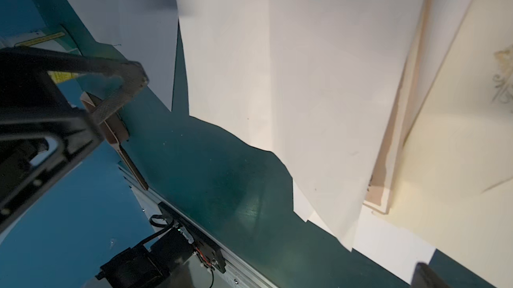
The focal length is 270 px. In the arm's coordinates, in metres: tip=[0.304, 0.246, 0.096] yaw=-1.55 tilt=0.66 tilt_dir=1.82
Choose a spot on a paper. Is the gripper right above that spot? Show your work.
Paper: pixel (297, 43)
Going straight down, the gripper lands at: (390, 155)
Error right in the picture ≈ -0.066 m
Error up in the picture ≈ 0.047 m
Picture right, in the arm's axes = (cos(yaw), sin(yaw)) = (cos(-1.55), sin(-1.55)) = (0.021, -1.000)
Picture up, in the arm's axes = (-sin(yaw), cos(yaw)) = (1.000, 0.021)
Move = error right * picture right + error up * picture up = -0.066 * (0.021, -1.000) + 0.047 * (1.000, 0.021) = (0.046, 0.067) m
New position = tip + move = (0.304, 0.246) + (0.046, 0.067) = (0.350, 0.313) m
Length of the move = sqrt(0.046^2 + 0.067^2) = 0.081 m
Lined up (within 0.02 m)? 0.081 >= 0.02, so no
